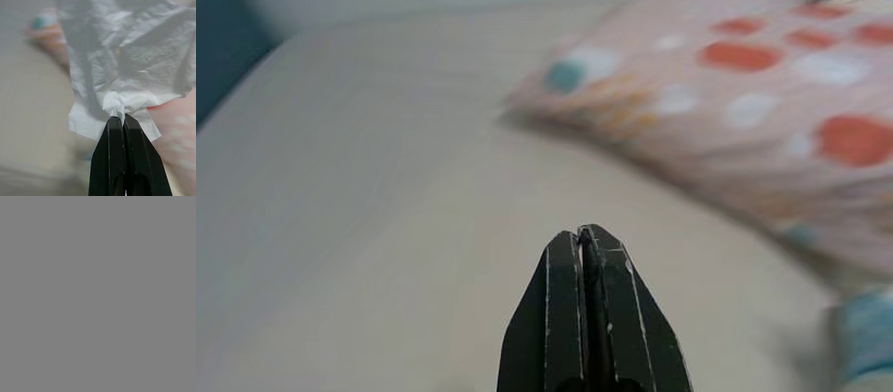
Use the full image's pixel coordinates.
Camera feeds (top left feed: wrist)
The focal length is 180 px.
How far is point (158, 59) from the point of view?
0.113 metres

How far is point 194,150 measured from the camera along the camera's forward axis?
0.282m

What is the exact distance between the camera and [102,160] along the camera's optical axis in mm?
73

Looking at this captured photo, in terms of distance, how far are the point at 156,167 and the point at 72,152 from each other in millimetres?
353

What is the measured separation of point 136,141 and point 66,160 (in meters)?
0.347

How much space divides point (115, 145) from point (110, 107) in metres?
0.036

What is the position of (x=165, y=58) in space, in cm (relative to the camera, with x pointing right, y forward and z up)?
(4.4, 11.2, 2.5)

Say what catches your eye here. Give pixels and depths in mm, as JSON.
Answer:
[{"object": "crumpled white tissue", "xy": [140, 51], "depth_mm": 112}]

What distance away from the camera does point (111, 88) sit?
11.9 cm

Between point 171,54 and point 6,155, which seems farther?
point 6,155

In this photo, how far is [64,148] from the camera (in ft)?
1.333

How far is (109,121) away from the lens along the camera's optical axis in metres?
0.098

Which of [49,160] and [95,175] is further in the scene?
[49,160]

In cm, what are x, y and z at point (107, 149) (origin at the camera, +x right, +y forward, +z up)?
(0.4, 7.6, -2.2)

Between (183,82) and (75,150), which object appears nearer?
(183,82)

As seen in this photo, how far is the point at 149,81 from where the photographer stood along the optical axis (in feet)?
0.385

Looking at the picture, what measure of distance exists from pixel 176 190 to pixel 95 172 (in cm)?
31.9

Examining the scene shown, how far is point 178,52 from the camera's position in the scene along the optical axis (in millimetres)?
109
